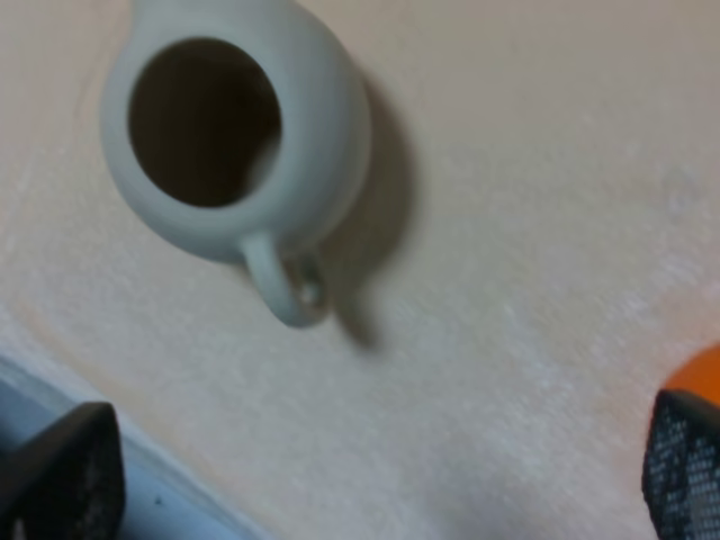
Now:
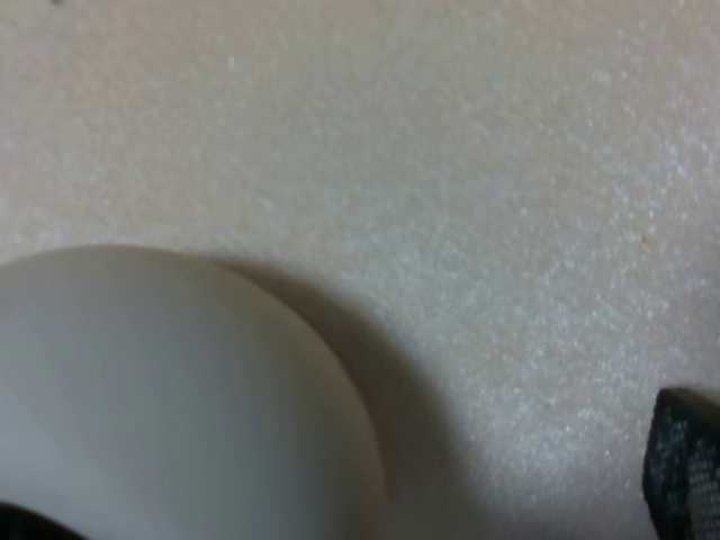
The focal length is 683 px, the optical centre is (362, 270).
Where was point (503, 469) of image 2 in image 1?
[424, 180]
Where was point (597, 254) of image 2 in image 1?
[480, 57]
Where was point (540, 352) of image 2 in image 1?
[448, 111]
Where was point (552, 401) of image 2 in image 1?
[453, 139]
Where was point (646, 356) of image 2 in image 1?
[500, 114]
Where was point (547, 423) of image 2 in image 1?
[449, 153]
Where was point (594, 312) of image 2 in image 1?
[476, 89]
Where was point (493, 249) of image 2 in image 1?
[430, 51]
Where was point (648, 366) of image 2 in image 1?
[501, 120]
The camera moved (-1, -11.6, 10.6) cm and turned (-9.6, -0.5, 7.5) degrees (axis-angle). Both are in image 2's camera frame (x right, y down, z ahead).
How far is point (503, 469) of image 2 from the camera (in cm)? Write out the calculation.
Match in image 1: (424, 180)
Lens distortion: small
With the camera's turn undone = (424, 180) rotated by (9.6, 0.5, -7.5) degrees = (412, 52)
Parallax in y = 52 − 469 = -417 px
Pixels from centre = 52 − 270 = -218 px
Depth = (focal length × move down − pixels from centre × move ahead) / parallax = (683 × (-11.6) − (-218) × 10.6) / (-417) = (-7922.8 − (-2310.8)) / (-417) = -5612 / (-417) = 13.5 cm
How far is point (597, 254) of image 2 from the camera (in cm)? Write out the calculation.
Match in image 1: (480, 57)
Lens distortion: small
With the camera's turn undone = (480, 57) rotated by (9.6, 0.5, -7.5) degrees = (456, -92)
Parallax in y = -92 − 254 = -346 px
Pixels from centre = -92 − 270 = -362 px
Depth = (focal length × move down − pixels from centre × move ahead) / parallax = (683 × (-11.6) − (-362) × 10.6) / (-346) = (-7922.8 − (-3837.2)) / (-346) = -4085.6 / (-346) = 11.8 cm
